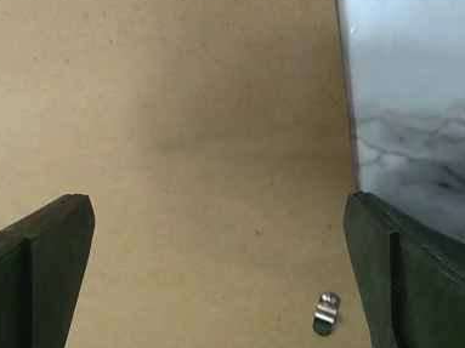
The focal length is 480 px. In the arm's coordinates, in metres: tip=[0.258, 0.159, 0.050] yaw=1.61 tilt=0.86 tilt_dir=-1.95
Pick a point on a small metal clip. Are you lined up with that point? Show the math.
Small metal clip: pixel (327, 312)
Going straight down, the gripper lands at: (276, 167)
Offset right in the picture ~ 0.024 m
Offset up in the picture ~ -0.059 m
Picture right, in the arm's axes = (cos(yaw), sin(yaw)) = (cos(1.61), sin(1.61)) = (-0.039, 0.999)
Picture up, in the arm's axes = (-sin(yaw), cos(yaw)) = (-0.999, -0.039)
Move = offset right * picture right + offset up * picture up = 0.024 * (-0.039, 0.999) + (-0.059) * (-0.999, -0.039) = (0.058, 0.026) m
Goal = tip + move = (0.258, 0.159) + (0.058, 0.026) = (0.316, 0.185) m
Length of the move = sqrt(0.058**2 + 0.026**2) = 0.064 m
Lined up (within 0.02 m)? 0.064 >= 0.02, so no
